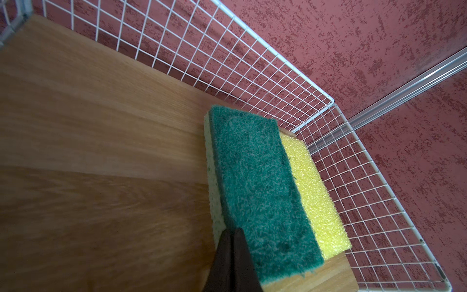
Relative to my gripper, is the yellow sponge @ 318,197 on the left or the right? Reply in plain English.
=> My answer: right.
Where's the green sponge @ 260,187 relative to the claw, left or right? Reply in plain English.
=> It's right for the green sponge @ 260,187.
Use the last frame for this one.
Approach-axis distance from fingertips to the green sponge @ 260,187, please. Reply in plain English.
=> The green sponge @ 260,187: 3.0 cm.
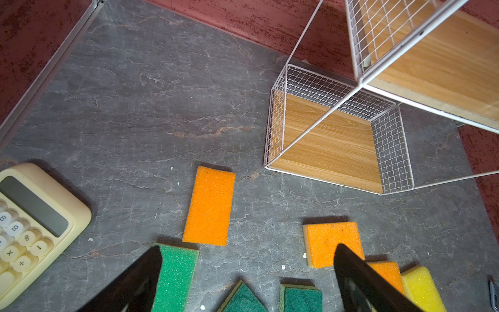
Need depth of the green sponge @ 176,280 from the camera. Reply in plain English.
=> The camera is 25.2 cm from the green sponge @ 176,280.
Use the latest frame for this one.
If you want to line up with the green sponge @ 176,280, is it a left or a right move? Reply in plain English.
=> Left.
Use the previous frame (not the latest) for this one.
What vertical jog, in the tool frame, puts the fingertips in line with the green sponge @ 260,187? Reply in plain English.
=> Estimate: 1.1 cm up.
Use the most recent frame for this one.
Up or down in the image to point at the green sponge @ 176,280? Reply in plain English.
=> Looks like down.
